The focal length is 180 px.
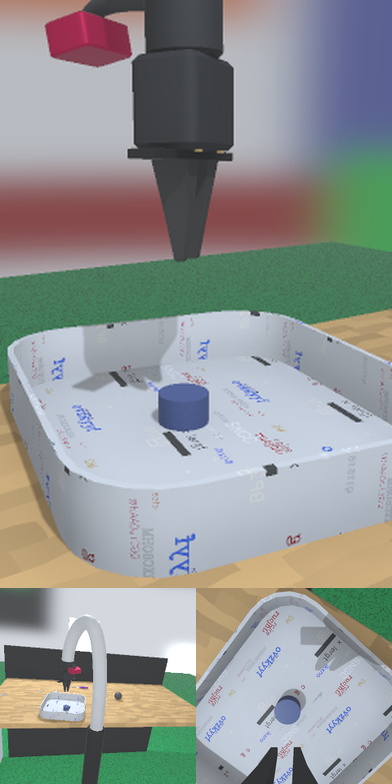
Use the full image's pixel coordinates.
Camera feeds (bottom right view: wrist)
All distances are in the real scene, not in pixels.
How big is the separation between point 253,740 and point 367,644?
0.722 ft

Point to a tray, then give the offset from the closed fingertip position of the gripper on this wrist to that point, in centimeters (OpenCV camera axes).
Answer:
(306, 669), offset (2.5, -7.8, 10.1)

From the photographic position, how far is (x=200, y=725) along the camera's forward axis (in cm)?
27.7

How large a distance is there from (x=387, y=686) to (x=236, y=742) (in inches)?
9.52

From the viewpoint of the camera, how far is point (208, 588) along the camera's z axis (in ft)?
0.787

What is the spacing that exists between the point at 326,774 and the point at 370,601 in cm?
97.2

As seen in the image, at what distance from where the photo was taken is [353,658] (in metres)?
0.244

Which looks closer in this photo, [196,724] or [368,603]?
[196,724]

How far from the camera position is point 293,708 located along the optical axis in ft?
0.789

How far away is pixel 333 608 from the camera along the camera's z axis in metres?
0.236

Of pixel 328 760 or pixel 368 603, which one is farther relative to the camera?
pixel 368 603

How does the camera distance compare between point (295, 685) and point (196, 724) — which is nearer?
point (295, 685)

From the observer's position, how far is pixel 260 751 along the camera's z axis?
0.280 meters

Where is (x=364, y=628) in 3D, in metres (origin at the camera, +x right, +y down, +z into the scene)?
(0.096, -0.078, 0.238)

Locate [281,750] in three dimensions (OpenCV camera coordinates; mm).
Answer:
(-19, 101, 278)

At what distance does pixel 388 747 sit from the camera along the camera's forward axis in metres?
0.233

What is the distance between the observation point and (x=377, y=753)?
0.242 m

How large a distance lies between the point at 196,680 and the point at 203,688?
0.130ft

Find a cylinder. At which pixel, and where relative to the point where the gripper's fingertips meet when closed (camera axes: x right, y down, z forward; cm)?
(287,710), offset (-0.2, -2.1, 9.2)
